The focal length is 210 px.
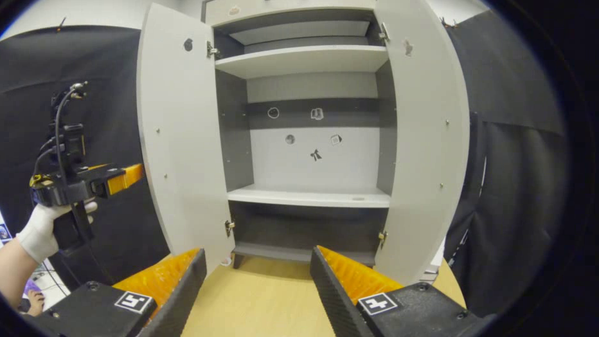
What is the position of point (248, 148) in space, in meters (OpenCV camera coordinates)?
(-0.202, -0.090, 0.801)

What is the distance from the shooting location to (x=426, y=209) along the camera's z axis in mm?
309

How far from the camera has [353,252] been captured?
0.652 metres

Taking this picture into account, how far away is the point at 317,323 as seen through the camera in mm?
467

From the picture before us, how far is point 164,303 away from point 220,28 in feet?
2.334

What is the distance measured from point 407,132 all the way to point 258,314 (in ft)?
2.372

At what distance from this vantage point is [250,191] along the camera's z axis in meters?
0.659

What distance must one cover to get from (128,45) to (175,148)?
105.2 centimetres

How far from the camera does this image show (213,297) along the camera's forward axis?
567mm

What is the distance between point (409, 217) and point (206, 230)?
1.671 feet

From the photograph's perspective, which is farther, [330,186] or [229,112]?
[330,186]

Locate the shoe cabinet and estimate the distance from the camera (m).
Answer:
(310, 161), 0.839 m

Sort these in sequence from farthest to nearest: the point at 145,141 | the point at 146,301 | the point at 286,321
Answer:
the point at 286,321 > the point at 145,141 > the point at 146,301

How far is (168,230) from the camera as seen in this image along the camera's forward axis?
0.355 meters

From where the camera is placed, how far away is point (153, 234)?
2.917ft

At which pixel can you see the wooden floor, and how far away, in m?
(256, 323), 0.468 m

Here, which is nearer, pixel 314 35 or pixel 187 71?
pixel 187 71

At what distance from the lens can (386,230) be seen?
1.712 feet

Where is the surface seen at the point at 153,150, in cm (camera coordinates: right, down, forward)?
(-26.3, -4.1, 30.5)
